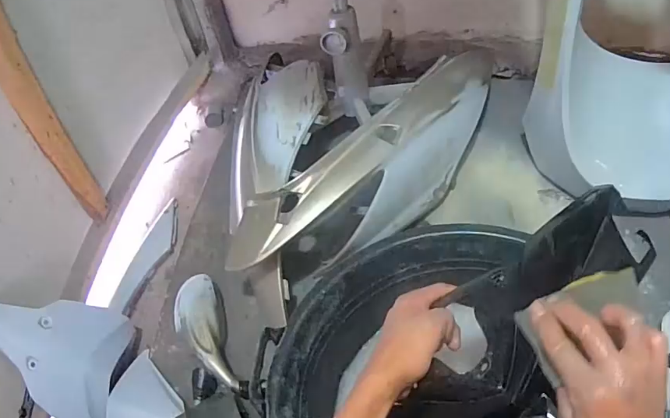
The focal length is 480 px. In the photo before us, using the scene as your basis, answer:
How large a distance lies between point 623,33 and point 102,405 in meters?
1.436

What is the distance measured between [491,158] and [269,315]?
21.42 inches

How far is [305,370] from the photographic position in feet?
1.907

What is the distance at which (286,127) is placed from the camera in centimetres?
86.8

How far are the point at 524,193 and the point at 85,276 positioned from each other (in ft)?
2.931

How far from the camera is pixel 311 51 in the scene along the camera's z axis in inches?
50.39

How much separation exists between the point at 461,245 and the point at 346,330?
0.194m

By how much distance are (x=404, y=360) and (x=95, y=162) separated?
3.170 feet

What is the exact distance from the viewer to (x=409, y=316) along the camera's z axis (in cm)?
40.9

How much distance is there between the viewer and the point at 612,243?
0.355 m

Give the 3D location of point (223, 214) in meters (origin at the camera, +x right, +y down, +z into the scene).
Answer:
(-0.246, 0.007, 1.030)

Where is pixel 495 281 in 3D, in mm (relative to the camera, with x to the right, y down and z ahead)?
(148, 68, 424)

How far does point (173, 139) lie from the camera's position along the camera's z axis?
4.143ft

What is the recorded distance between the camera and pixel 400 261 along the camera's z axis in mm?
649

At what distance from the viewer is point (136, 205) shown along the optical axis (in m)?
1.130

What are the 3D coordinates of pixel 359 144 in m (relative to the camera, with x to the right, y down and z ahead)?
(0.038, -0.104, 0.783)

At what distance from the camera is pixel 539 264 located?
382 millimetres
